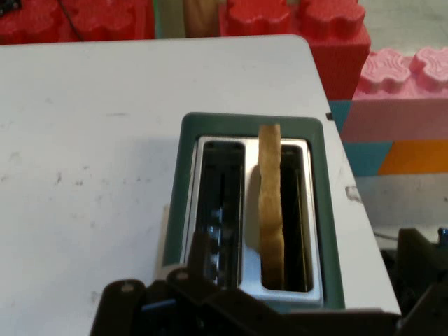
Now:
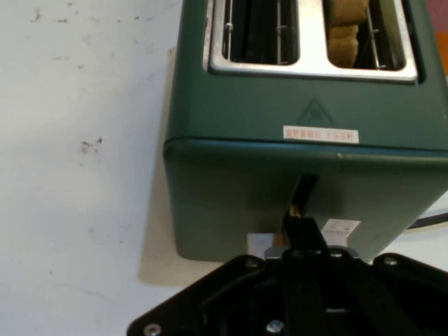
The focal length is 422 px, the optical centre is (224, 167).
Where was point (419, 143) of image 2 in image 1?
out of view
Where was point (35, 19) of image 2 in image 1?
[57, 181]
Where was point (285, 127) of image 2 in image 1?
out of view
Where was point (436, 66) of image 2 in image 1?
[336, 285]
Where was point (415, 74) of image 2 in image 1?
[320, 296]
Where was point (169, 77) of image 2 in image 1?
[163, 231]
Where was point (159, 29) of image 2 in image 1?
[156, 188]
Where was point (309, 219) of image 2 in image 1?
out of view
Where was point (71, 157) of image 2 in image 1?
[82, 308]
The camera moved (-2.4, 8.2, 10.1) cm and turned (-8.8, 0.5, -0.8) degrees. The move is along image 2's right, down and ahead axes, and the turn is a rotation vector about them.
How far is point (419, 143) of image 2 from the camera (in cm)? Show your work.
Match in image 1: out of view, so can't triangulate
Estimated depth ≈ 17.0 cm
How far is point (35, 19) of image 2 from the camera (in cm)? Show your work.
Match in image 1: (57, 181)
Lens distortion: small
Corrected for the turn = (57, 181) rotated by (8.8, -0.5, 0.8) degrees = (52, 113)
Disparity in y = 113 − 19 = 94 px
Pixels from centre = 113 − 167 = -54 px
Depth = (focal length × move down − pixels from centre × move ahead) ÷ disparity = (422 × 8.2 − (-54) × 10.1) ÷ 94 = (3460.4 − (-545.4)) ÷ 94 = 4005.8 ÷ 94 = 42.6 cm
